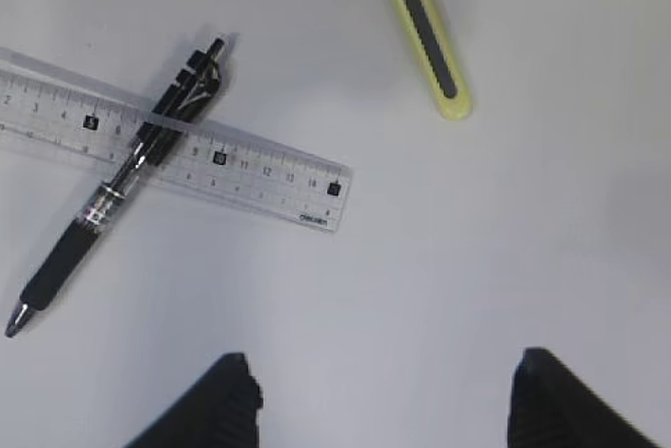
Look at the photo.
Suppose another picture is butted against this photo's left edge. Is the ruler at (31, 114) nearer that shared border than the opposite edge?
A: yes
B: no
A: yes
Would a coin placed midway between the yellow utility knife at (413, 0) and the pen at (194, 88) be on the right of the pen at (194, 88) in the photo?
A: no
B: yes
B: yes
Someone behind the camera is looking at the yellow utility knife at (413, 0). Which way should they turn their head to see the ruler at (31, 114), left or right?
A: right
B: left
B: left
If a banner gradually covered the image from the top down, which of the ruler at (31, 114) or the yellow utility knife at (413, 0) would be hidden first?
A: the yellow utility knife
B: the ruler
A: the yellow utility knife
